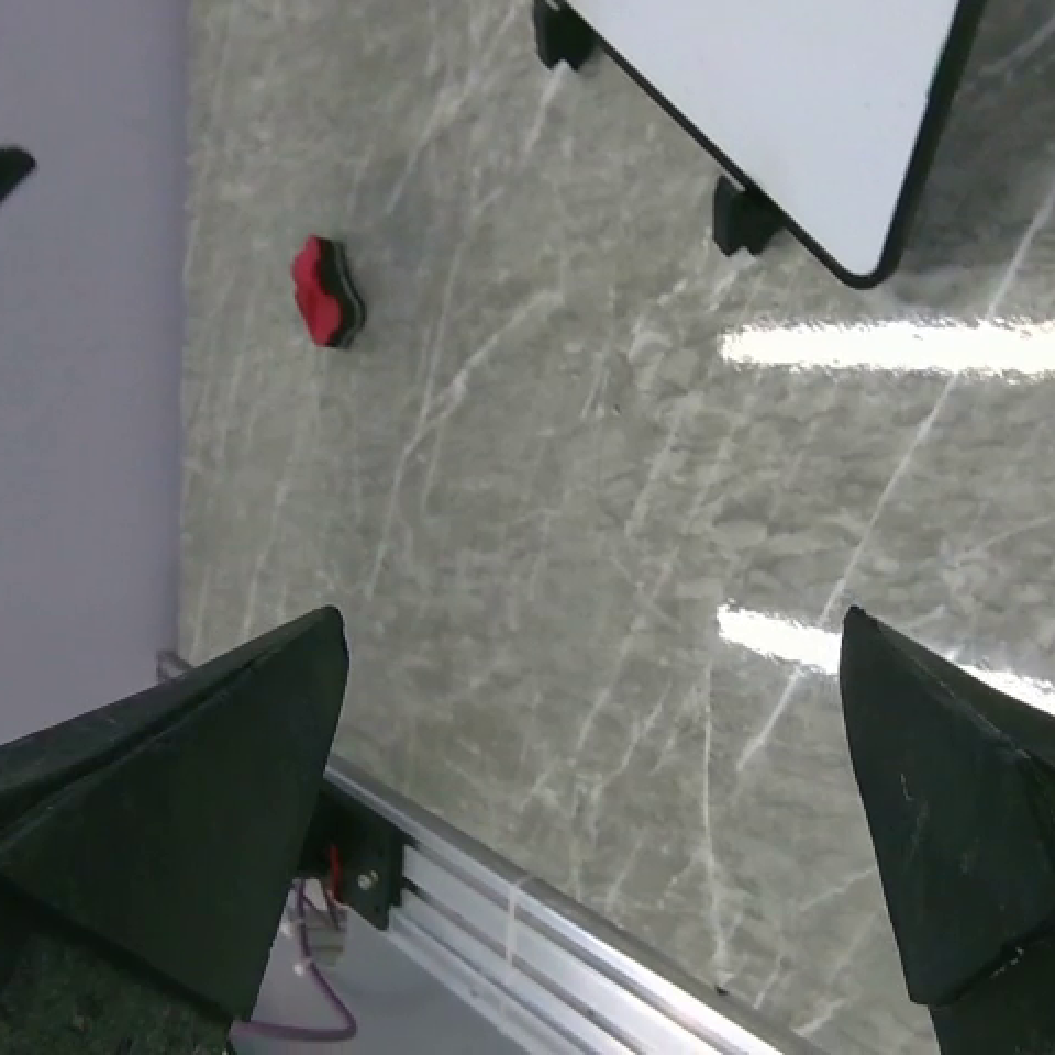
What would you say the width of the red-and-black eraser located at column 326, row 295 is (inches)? 1.4 in
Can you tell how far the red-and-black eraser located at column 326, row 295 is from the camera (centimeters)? 54.5 cm
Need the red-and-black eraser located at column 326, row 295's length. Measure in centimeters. 7.3 cm
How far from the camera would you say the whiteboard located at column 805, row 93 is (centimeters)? 27.9 cm
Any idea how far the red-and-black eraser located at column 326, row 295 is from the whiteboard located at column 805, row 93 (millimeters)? 362 mm
